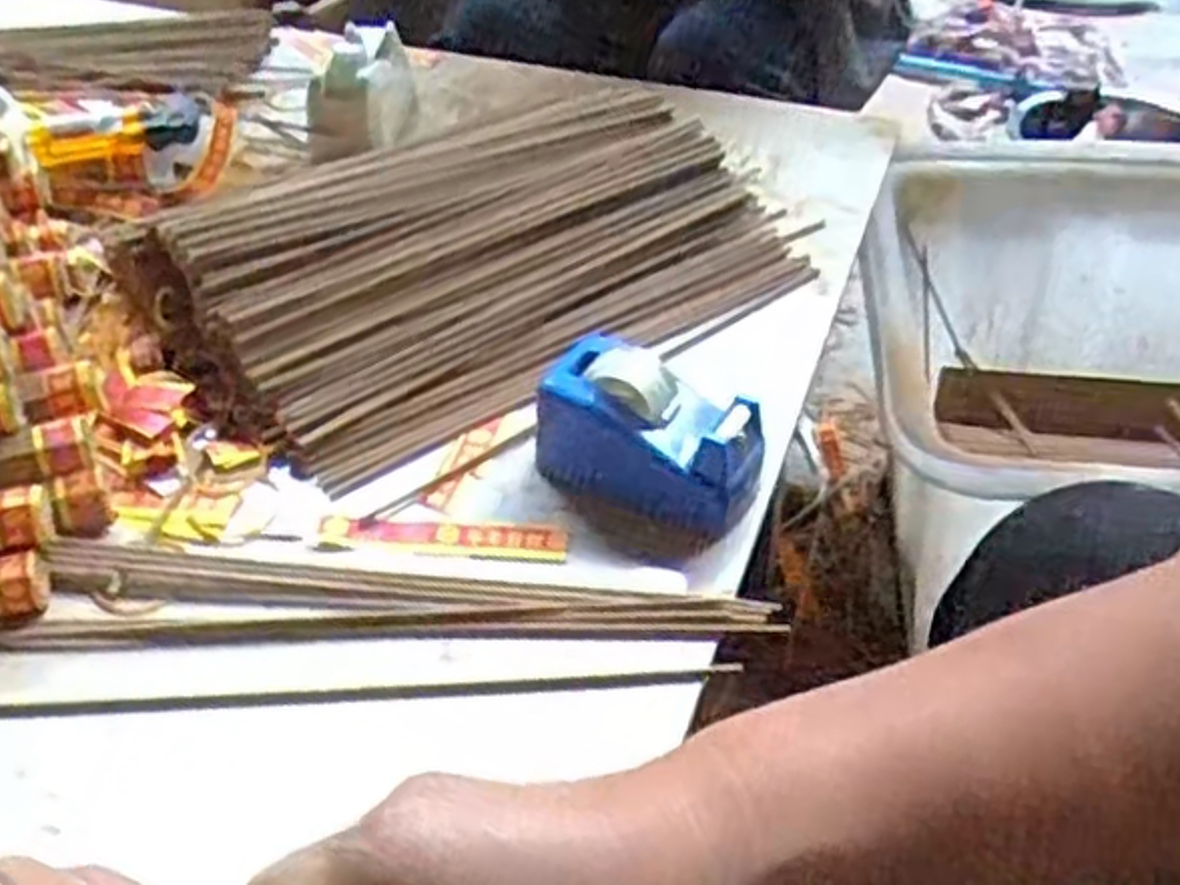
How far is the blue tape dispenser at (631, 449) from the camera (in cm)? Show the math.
Endpoints: (537, 397), (761, 472)
Real size ≈ 10.8 cm
Size in the image = √((761 - 537)² + (472 - 397)²) = 236 px
Focal length ≈ 1160 px
Distance from the camera = focal length · real size / size in the image = 1160 · 10.8 / 236 = 53.1 cm
